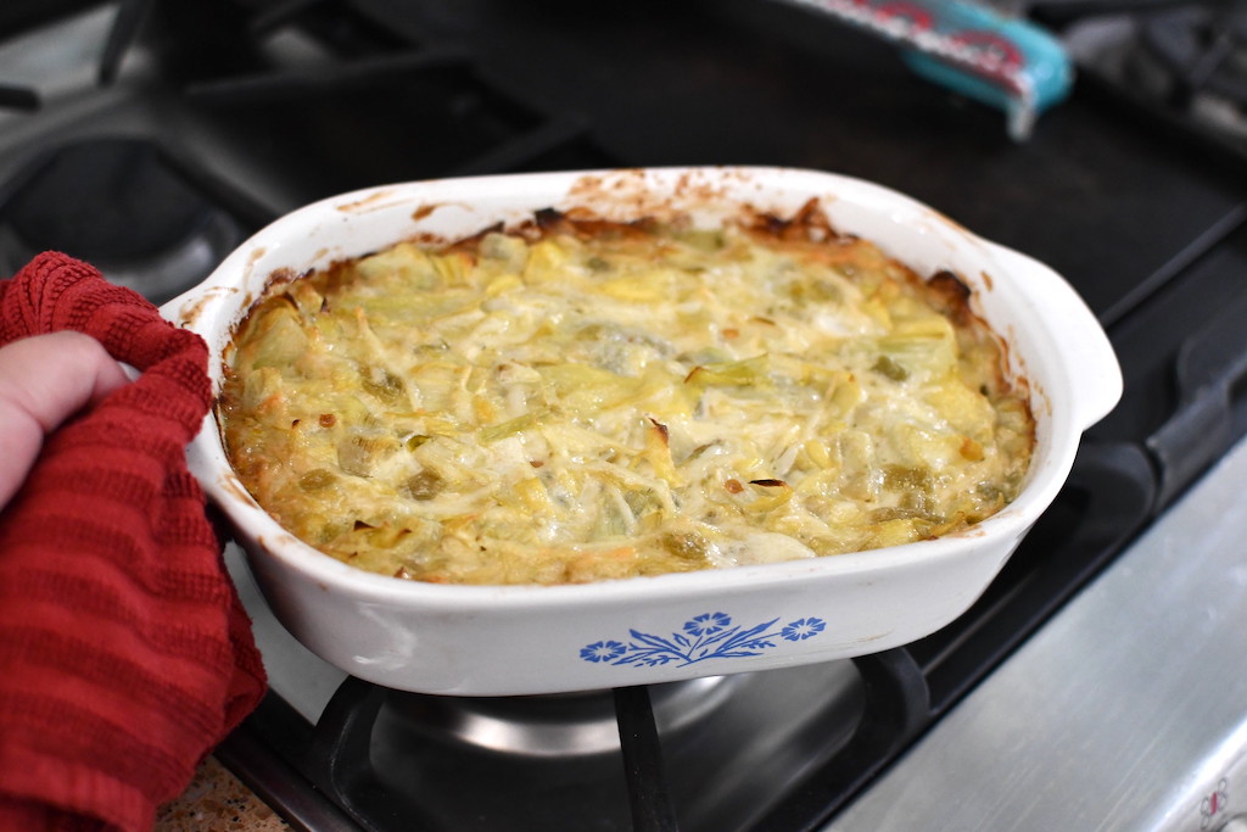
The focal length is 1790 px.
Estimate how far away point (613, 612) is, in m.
0.473
